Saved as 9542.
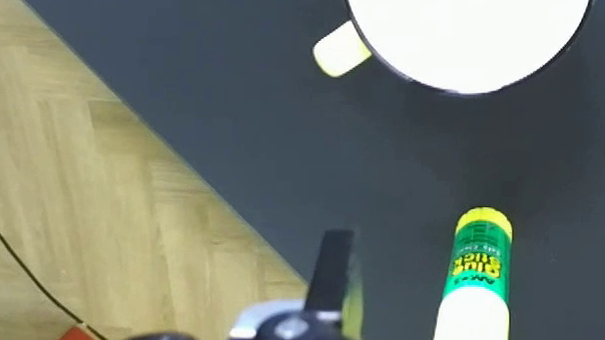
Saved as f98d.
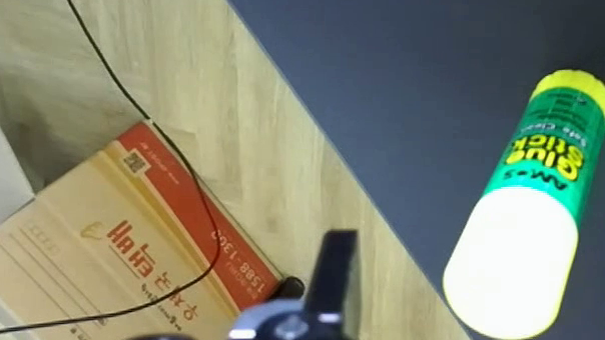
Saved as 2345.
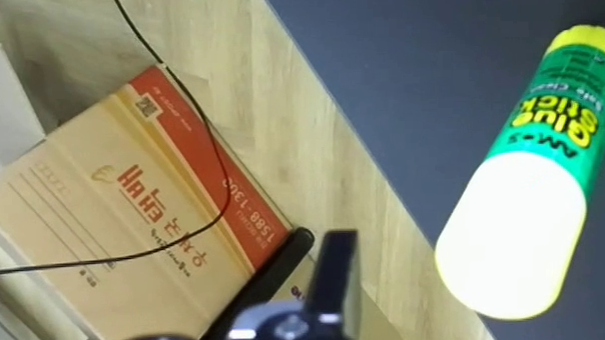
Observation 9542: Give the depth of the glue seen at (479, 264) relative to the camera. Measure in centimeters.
Approximately 32.6 centimeters

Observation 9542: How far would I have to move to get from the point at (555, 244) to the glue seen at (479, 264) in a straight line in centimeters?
Approximately 7.7 centimeters

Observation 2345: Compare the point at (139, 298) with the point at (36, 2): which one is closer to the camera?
The point at (139, 298)

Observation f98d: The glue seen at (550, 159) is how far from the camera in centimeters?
Approximately 20.5 centimeters

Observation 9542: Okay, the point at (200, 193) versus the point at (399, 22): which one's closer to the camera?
The point at (399, 22)

